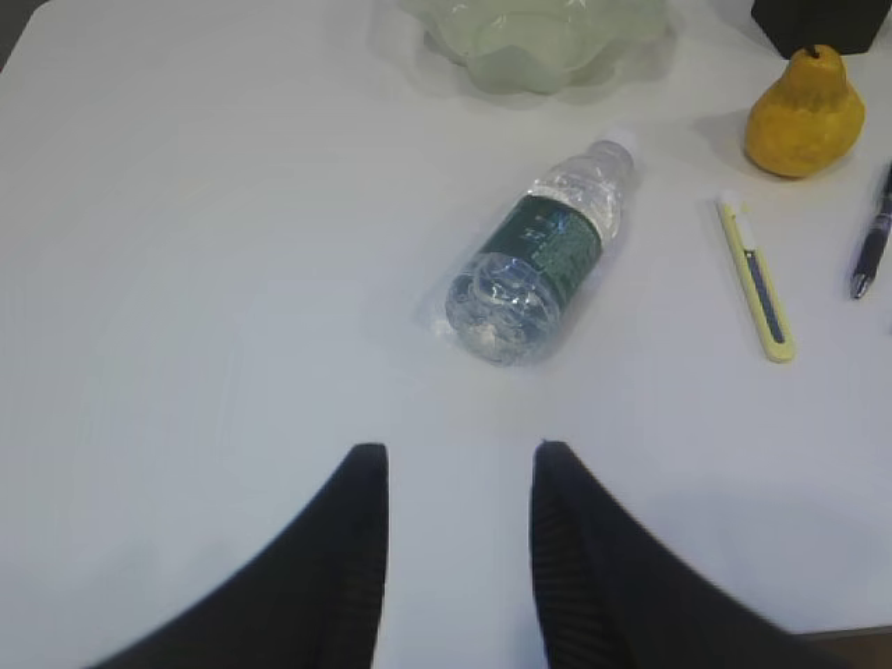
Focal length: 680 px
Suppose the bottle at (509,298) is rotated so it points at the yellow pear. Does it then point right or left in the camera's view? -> right
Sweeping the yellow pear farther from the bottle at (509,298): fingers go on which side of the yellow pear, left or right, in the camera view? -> left
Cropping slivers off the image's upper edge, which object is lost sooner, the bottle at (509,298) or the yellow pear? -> the yellow pear
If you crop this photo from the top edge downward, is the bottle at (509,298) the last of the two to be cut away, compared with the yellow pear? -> yes
